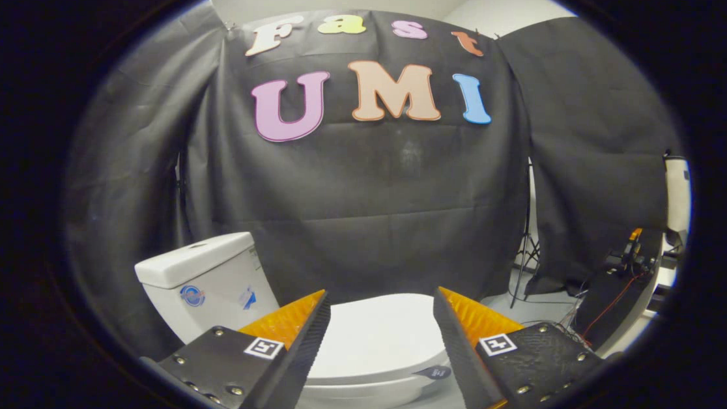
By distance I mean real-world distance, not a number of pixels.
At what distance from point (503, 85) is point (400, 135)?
708 mm

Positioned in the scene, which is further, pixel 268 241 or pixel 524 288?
pixel 524 288

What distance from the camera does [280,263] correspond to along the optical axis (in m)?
0.75

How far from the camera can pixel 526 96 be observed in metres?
0.75

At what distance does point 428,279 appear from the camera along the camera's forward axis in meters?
0.78

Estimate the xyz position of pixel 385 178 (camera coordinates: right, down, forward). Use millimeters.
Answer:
(76, -104, 745)

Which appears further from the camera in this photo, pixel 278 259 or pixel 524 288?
pixel 524 288

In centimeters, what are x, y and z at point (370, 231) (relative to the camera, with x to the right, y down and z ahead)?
(2.6, 10.9, 74.8)

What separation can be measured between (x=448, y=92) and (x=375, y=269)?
0.89 meters

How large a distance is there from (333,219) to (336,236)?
70mm

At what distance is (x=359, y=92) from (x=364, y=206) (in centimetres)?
48.9

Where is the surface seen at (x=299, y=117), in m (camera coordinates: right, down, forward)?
(-0.243, -0.372, 0.715)

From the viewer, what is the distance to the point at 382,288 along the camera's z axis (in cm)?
77.2

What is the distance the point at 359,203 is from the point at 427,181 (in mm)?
264

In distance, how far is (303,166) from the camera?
73.0cm

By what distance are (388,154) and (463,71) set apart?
638 millimetres

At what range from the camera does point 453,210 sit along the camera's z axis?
2.491ft

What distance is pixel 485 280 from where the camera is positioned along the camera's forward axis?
0.84 metres

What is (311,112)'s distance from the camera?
0.71 m

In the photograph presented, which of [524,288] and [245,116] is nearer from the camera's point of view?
[245,116]

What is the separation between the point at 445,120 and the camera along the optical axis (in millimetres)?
748
